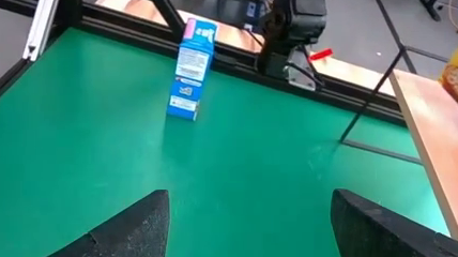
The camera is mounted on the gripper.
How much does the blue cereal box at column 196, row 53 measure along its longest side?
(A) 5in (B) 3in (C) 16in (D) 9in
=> A
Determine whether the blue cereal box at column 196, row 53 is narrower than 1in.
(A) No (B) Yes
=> A
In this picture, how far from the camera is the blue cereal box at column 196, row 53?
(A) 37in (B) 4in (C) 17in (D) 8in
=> C
